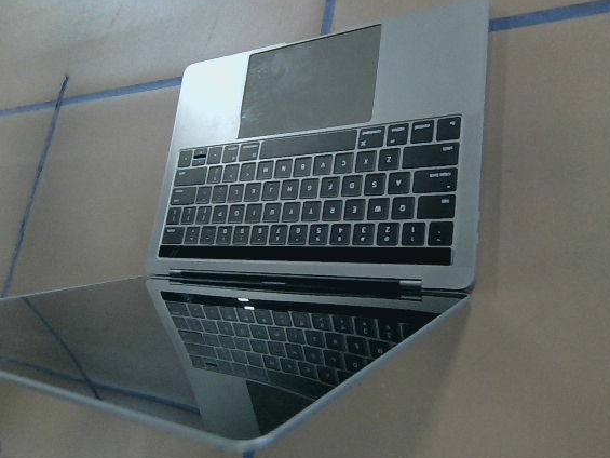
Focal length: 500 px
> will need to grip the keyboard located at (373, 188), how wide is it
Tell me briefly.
I'd say 103 mm.
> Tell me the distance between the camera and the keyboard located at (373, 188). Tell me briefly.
That's 359 mm.
